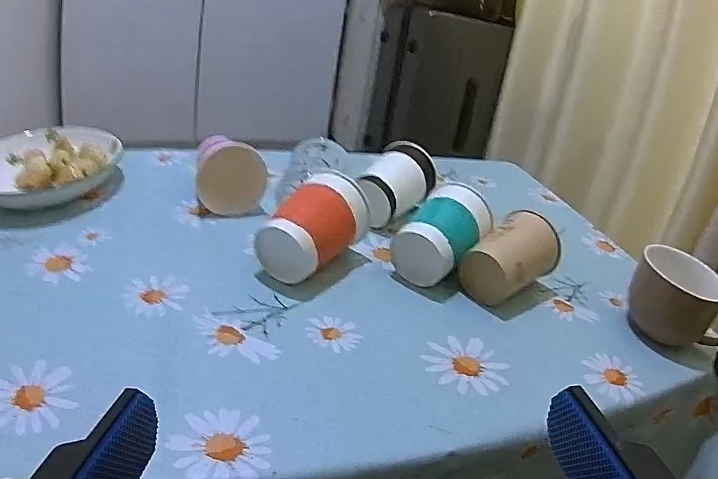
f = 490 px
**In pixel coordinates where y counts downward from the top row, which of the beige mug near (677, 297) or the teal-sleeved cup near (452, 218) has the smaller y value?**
the teal-sleeved cup

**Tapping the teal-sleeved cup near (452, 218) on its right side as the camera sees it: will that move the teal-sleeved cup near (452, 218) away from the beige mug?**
yes

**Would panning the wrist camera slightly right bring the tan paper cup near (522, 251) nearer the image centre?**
yes

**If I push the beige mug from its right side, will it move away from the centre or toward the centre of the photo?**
toward the centre

